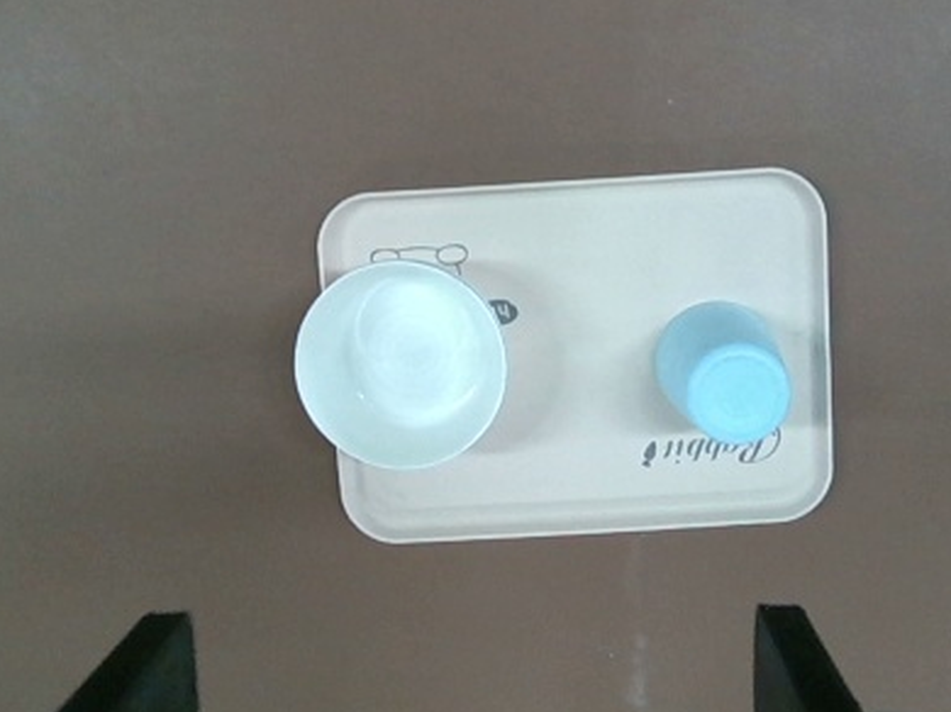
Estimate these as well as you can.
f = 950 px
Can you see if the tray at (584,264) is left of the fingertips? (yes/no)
no
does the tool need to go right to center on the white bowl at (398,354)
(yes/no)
no
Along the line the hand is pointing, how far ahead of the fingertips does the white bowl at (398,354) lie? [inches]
Approx. 16.0 in.
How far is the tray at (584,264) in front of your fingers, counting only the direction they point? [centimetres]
About 41.9 cm along the axis.
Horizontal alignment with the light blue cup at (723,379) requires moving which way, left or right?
The answer is right.
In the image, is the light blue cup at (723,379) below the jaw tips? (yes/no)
No.
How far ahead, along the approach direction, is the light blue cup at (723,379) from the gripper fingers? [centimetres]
33.4 cm or so.
